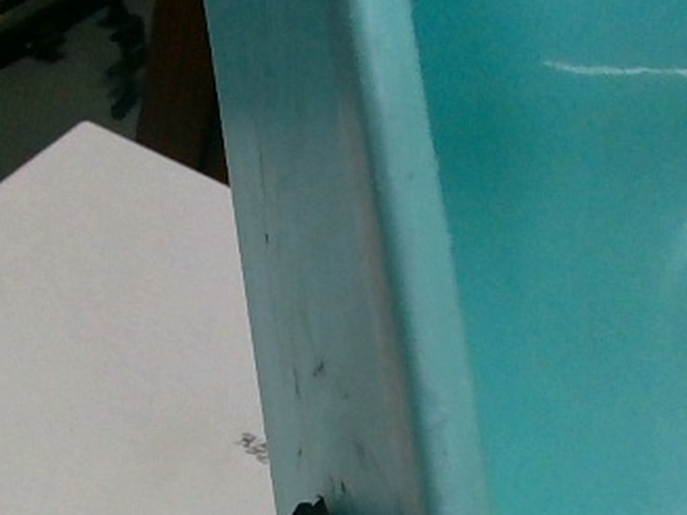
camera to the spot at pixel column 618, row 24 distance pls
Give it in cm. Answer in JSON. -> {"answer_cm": 18.1}
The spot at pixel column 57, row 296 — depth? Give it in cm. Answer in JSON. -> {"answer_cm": 49.3}
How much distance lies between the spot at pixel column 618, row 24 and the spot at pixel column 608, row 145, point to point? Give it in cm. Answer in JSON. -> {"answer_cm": 2.6}
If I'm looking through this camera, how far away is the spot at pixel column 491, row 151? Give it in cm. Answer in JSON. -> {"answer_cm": 16.4}
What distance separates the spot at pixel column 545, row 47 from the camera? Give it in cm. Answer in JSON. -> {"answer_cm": 17.4}
